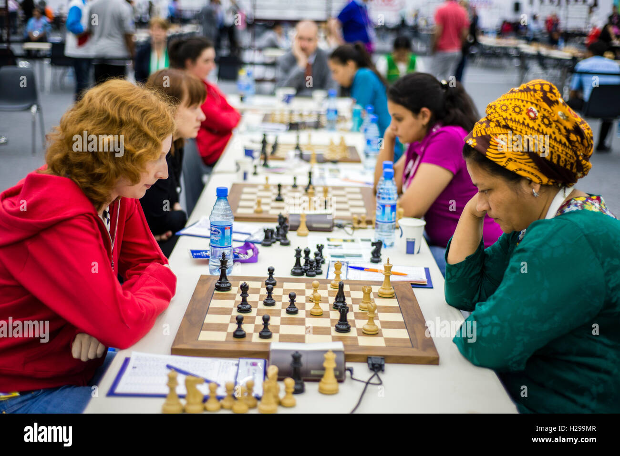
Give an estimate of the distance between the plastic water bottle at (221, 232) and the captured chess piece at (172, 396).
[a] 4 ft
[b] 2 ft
b
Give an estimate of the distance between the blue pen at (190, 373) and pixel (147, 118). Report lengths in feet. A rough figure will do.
2 ft
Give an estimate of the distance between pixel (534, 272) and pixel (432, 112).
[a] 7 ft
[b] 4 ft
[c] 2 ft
b
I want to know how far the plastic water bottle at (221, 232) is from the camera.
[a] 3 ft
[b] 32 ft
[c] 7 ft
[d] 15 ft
c
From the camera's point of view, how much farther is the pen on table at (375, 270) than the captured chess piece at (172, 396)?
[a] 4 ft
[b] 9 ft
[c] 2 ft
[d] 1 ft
c
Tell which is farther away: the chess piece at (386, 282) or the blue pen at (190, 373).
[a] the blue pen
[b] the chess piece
b
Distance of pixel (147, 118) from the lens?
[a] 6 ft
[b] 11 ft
a
